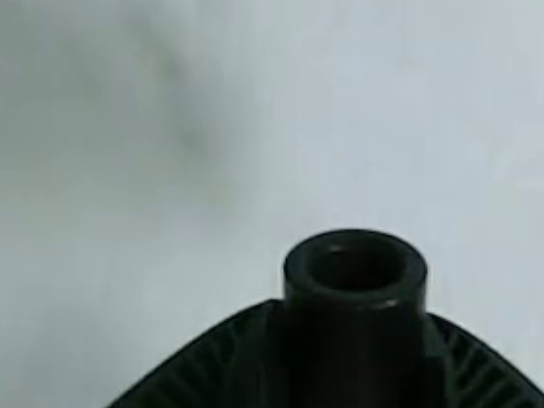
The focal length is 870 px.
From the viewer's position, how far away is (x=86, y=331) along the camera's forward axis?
0.576ft

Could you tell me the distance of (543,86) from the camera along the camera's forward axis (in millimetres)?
181

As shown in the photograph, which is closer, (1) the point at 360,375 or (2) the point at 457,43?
(1) the point at 360,375

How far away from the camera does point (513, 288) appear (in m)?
0.18

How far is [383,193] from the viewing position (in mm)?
179

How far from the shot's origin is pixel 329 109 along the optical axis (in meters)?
0.18

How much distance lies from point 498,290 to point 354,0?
68 millimetres

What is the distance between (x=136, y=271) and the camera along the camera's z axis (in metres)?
0.18

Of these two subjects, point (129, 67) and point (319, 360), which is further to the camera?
point (129, 67)

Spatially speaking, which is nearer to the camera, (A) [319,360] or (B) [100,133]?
(A) [319,360]

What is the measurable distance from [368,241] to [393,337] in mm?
18

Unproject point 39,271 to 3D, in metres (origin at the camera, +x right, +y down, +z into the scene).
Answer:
(-0.044, 0.013, 0.175)

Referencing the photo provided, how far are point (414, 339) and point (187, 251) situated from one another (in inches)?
2.60

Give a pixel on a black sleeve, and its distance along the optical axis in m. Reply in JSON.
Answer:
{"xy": [354, 368], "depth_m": 0.121}

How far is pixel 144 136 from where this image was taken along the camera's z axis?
0.17 m

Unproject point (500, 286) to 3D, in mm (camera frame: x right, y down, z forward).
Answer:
(48, 18, 182)

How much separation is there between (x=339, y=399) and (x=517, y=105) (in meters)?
0.09

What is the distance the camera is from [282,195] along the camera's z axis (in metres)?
0.18
